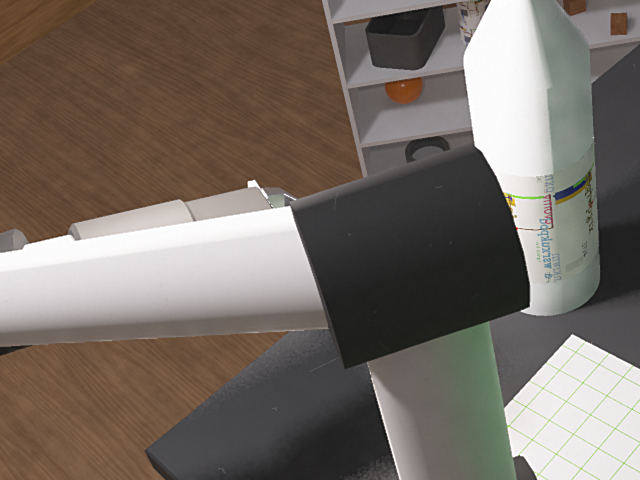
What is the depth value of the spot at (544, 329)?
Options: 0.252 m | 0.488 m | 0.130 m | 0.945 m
0.945 m
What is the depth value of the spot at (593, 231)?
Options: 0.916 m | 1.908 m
0.916 m
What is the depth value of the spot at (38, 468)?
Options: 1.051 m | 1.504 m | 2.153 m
2.153 m
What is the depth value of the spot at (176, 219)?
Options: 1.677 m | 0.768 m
0.768 m
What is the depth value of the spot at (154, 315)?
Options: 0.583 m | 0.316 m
0.583 m
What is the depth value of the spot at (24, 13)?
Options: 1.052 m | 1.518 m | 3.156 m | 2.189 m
3.156 m
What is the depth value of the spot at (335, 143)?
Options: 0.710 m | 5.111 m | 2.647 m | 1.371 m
2.647 m
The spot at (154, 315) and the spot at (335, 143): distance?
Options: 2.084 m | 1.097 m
2.084 m
